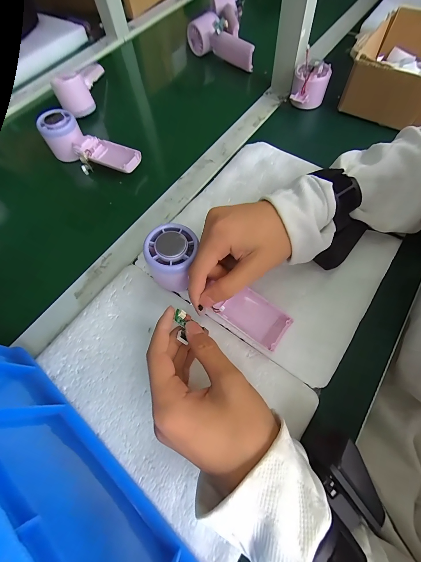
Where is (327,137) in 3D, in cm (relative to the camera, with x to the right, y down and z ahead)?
(20.1, -24.8, 44.2)

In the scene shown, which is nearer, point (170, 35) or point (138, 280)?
point (138, 280)

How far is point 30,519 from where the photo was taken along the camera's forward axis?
0.120 m

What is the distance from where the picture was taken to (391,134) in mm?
401

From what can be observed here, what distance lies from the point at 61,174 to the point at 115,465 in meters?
0.441

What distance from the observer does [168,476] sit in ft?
0.708

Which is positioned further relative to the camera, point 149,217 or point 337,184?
point 149,217

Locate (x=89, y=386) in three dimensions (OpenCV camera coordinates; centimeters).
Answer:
(-11.9, 10.3, 25.1)

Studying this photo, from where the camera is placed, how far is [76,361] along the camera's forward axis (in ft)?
0.863

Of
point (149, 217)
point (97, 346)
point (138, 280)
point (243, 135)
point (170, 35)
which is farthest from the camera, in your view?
point (170, 35)

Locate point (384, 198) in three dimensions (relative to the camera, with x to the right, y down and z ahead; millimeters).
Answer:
(176, -83, 260)

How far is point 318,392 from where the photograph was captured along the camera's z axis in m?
0.244

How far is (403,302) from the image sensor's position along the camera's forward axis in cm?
30.4

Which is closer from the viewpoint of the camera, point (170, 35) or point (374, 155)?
point (374, 155)

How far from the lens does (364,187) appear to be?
0.250m

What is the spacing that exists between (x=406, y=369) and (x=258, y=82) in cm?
56.0

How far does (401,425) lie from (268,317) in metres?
0.168

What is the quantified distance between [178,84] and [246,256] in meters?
0.799

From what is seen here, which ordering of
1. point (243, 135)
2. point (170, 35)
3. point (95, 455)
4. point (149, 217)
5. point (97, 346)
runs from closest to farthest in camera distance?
point (95, 455) < point (97, 346) < point (149, 217) < point (243, 135) < point (170, 35)

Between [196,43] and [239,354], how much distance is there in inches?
24.44

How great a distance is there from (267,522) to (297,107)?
0.541 meters

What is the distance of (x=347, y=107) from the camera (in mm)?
421

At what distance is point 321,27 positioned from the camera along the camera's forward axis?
2.590ft
